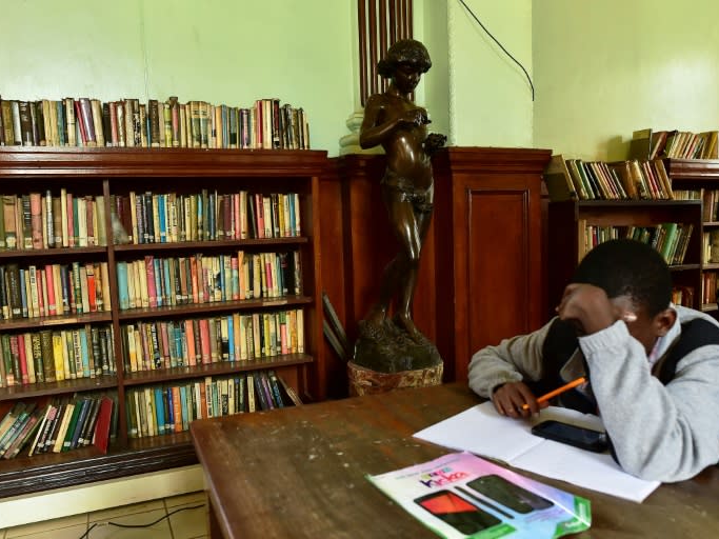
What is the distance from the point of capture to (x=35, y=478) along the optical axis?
2.16 meters

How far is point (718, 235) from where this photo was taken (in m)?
3.91

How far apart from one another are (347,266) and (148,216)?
1036 millimetres

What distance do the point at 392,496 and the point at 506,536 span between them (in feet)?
0.55

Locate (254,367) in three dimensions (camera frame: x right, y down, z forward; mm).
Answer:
(-474, 444, 2562)

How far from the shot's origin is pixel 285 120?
8.50 ft

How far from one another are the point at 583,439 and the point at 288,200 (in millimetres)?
1999

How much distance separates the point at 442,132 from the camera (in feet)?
9.99

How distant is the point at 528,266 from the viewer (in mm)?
3080

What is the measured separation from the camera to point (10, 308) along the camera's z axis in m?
2.32

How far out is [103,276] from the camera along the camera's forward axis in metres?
2.44

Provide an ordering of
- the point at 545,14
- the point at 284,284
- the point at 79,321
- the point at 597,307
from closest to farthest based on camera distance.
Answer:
the point at 597,307 → the point at 79,321 → the point at 284,284 → the point at 545,14

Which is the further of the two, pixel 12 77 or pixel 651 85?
pixel 651 85

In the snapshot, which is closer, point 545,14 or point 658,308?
point 658,308

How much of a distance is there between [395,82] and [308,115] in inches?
25.8

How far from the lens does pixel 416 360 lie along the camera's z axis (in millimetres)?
2430

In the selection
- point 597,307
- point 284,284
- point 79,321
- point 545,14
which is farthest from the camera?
point 545,14

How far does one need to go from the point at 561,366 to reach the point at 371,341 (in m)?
1.46

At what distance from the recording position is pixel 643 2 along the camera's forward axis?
12.8 ft

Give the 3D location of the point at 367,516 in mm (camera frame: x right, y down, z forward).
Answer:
(11, 313, 719)

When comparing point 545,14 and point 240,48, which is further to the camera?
point 545,14

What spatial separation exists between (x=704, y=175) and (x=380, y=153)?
84.7 inches

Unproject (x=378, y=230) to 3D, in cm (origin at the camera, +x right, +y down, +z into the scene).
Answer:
(10, -21, 301)
